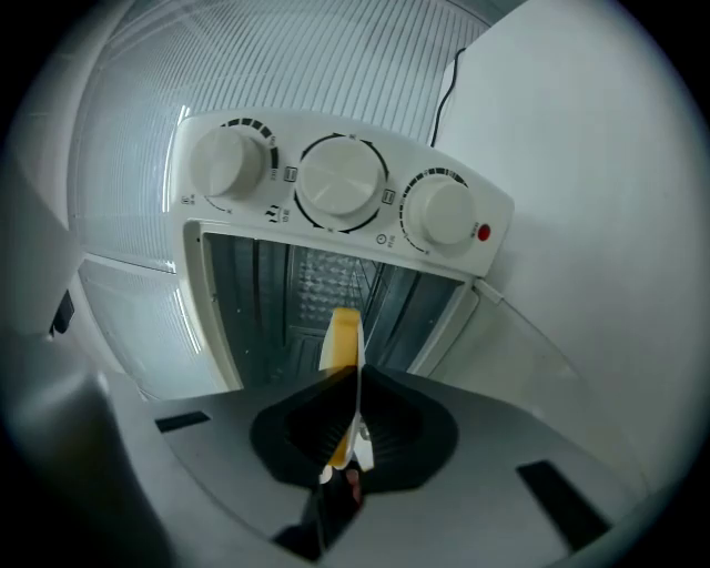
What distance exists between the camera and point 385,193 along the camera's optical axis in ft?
0.29

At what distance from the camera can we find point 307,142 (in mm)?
73

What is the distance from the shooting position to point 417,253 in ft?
0.35

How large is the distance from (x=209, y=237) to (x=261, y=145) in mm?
90

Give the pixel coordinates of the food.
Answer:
[342, 332]

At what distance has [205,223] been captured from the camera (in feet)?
0.28

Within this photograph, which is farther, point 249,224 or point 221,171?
point 249,224

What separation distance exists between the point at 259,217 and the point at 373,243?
7.0cm

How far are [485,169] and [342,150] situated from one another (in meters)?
0.20

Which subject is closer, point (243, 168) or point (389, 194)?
point (243, 168)

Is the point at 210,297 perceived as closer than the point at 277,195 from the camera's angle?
No

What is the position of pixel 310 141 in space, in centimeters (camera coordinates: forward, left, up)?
(7.3, 2.5, 7.6)

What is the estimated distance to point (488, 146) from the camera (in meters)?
0.15

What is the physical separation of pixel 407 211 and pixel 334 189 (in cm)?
4.6

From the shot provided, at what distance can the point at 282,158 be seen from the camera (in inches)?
2.93

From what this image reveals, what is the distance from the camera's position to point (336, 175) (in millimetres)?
73

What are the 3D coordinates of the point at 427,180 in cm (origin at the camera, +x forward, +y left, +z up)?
(8.9, -4.3, 6.2)

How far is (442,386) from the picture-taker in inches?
2.69
